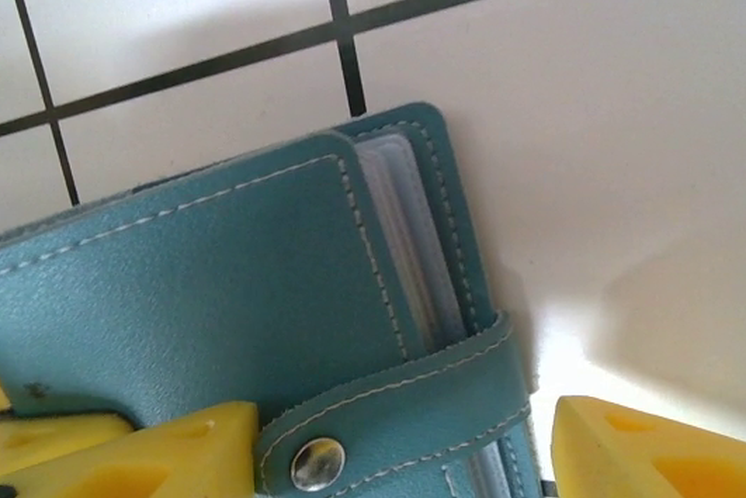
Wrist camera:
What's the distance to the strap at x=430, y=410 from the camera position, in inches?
Roughly 3.7 in

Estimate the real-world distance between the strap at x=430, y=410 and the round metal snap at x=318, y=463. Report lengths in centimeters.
Roughly 2.0 cm

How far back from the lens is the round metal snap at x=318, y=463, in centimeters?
Roughly 8.8 cm

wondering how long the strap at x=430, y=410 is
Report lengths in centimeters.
Roughly 4.9 cm

